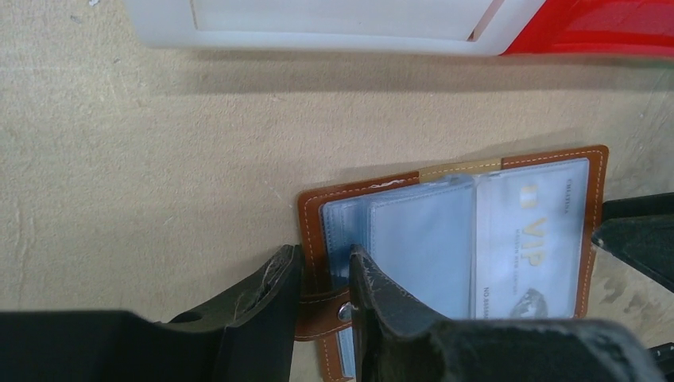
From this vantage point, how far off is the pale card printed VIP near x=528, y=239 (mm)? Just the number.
179
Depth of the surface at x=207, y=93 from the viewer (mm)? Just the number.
126
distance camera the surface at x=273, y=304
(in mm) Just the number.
85
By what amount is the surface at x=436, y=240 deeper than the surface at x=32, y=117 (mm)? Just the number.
50
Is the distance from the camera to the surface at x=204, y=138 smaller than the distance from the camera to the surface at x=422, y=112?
Yes
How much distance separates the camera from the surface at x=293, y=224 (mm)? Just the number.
149
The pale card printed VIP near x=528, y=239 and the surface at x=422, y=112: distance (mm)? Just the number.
90
